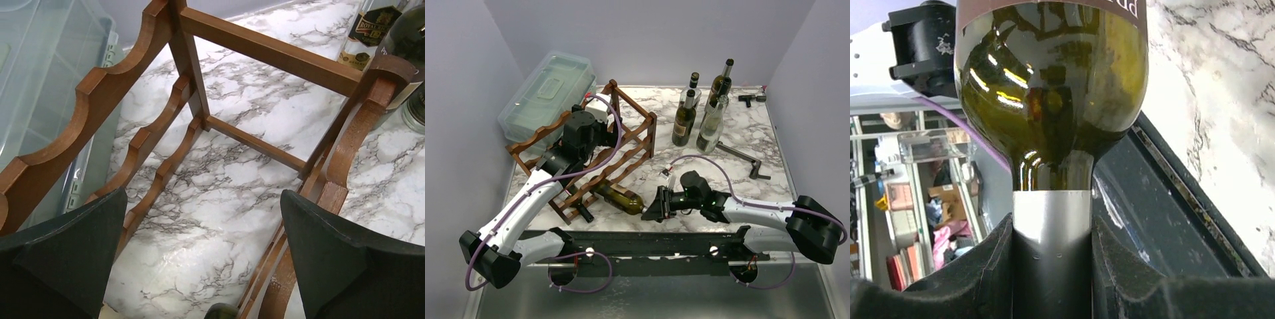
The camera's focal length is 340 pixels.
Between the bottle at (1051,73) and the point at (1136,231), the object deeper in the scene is the point at (1136,231).
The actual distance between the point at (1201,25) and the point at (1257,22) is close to 1.4 inches.
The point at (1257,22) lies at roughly 6.5 inches from the camera.
